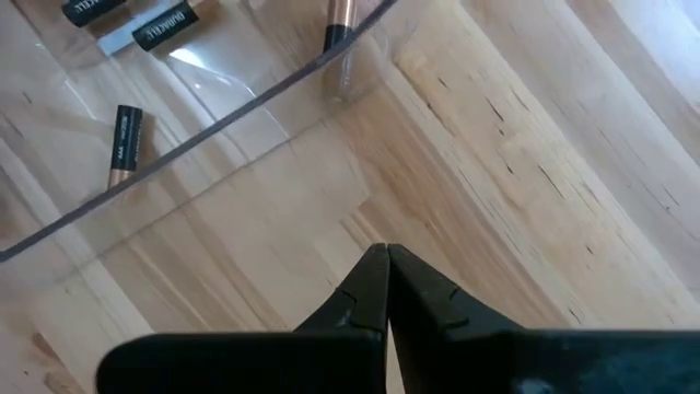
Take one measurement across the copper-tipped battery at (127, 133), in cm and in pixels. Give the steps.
Real span ≈ 3.7 cm
Endpoints: (121, 181), (131, 106)
Span in the image = √((131 - 121)² + (181 - 106)²) = 76 px
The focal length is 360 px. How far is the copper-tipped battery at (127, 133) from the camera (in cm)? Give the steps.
Distance from the camera = focal length × real span / span in the image = 360 × 3.7 / 76 = 17.5 cm
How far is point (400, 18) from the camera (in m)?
0.183
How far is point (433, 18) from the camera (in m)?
0.183
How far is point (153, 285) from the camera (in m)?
0.176
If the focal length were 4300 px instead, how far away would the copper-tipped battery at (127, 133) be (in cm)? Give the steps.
Distance from the camera = focal length × real span / span in the image = 4300 × 3.7 / 76 = 209.3 cm
